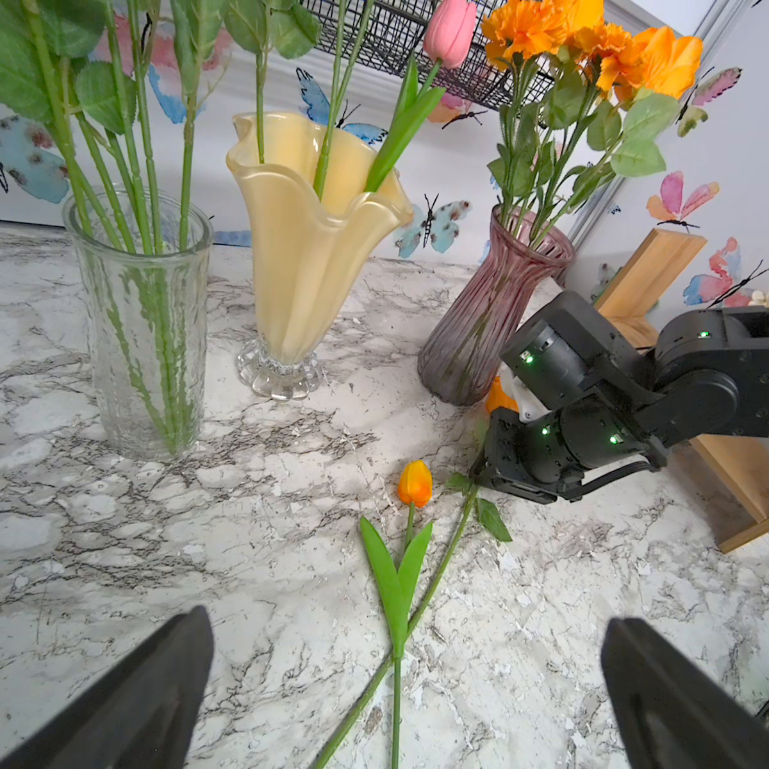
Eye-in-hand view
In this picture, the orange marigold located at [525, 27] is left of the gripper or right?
Right
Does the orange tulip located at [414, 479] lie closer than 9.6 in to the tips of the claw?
Nope
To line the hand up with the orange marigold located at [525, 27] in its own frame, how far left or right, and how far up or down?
Right 10.1 cm and up 18.0 cm
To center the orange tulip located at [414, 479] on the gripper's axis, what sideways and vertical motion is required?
Right 0.9 cm and down 17.2 cm
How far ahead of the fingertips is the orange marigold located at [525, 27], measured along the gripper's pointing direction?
38.7 cm
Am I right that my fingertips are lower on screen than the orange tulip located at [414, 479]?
Yep
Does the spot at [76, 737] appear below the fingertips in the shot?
Yep
